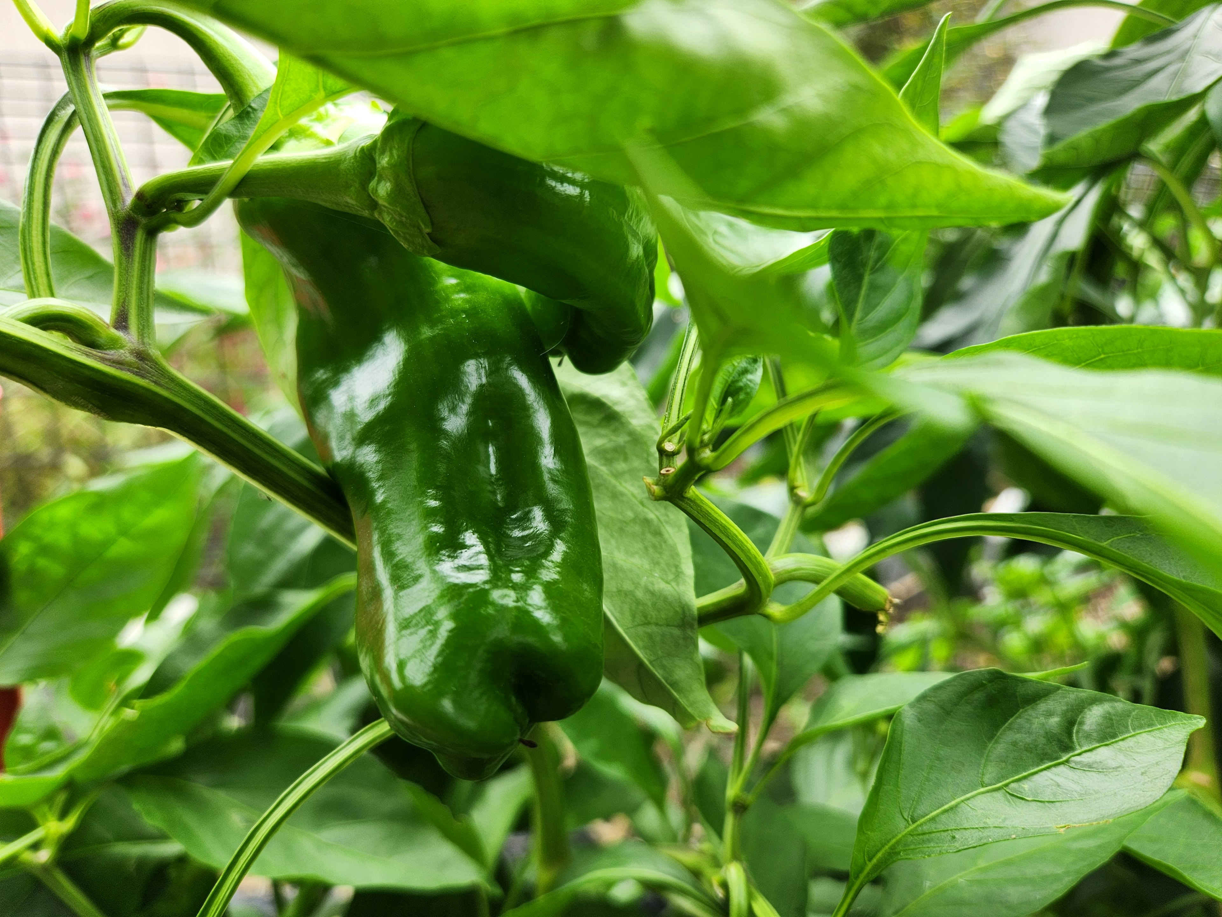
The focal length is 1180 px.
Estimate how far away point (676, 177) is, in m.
0.168
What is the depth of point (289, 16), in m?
0.160
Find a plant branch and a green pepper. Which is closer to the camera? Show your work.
Plant branch: pixel (793, 573), depth: about 25.0 cm
Green pepper: pixel (447, 487), depth: about 21.6 cm
Comparison: 21.6 < 25.0
Answer: green pepper
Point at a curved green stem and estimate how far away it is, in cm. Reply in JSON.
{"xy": [42, 198], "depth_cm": 22.9}
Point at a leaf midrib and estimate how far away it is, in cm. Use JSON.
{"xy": [1001, 786], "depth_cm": 23.5}
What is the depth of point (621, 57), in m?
0.161
